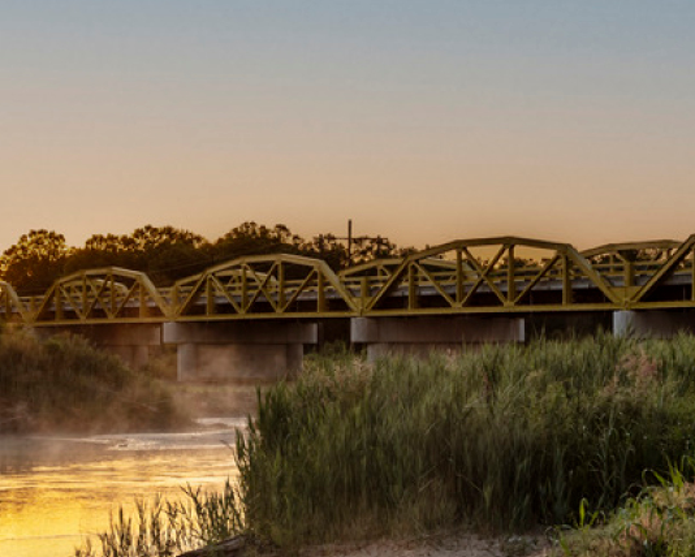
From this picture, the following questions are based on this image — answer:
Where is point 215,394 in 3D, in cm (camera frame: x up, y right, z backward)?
(-518, -588, -6302)

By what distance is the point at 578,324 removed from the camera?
65.4m

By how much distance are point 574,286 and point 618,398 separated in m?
45.1

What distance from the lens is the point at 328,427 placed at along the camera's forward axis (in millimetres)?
13972

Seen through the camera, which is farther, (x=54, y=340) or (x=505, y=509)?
(x=54, y=340)

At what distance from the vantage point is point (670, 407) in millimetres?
14684

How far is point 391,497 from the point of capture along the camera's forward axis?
13396mm

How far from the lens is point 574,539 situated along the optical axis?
11.2 meters

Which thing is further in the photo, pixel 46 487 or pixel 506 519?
pixel 46 487

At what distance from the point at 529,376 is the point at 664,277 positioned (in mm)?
38981

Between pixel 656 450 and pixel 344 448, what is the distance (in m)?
3.07

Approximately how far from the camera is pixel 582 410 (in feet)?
46.1

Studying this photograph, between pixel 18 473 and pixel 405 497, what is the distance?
19.3 metres

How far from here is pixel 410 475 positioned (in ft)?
43.9

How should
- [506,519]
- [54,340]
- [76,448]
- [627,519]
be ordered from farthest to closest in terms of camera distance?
[54,340] > [76,448] > [506,519] > [627,519]

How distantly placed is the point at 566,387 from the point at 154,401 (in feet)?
124

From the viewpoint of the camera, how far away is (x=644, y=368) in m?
15.3

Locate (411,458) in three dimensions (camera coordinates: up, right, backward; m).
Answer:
(-1.70, 0.61, -13.41)

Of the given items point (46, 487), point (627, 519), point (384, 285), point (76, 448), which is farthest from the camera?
point (384, 285)

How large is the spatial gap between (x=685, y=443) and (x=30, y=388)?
1435 inches

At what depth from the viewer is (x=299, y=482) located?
13.8 metres

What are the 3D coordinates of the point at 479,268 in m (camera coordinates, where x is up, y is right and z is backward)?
(0.40, 5.48, -59.23)

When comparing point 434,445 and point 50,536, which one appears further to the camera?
point 50,536
